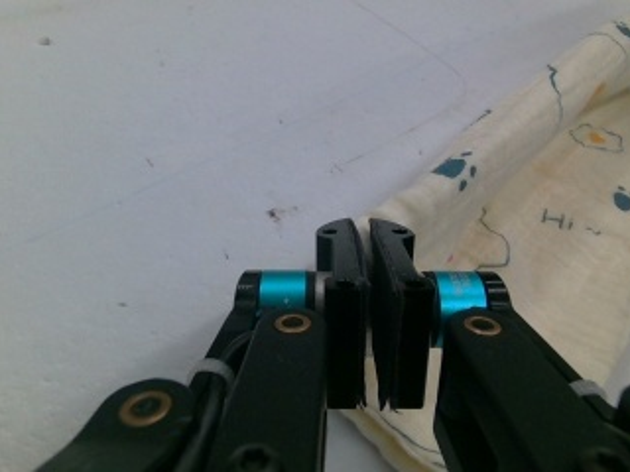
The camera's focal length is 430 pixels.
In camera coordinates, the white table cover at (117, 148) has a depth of 0.182 meters.
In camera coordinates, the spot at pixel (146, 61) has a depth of 0.222 meters.
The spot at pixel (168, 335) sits 0.138 meters from the camera.
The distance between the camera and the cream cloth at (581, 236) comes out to 0.193 meters.
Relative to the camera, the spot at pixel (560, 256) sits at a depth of 0.183 meters.
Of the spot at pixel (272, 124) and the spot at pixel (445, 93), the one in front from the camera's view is the spot at pixel (272, 124).
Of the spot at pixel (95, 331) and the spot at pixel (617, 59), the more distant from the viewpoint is the spot at pixel (617, 59).
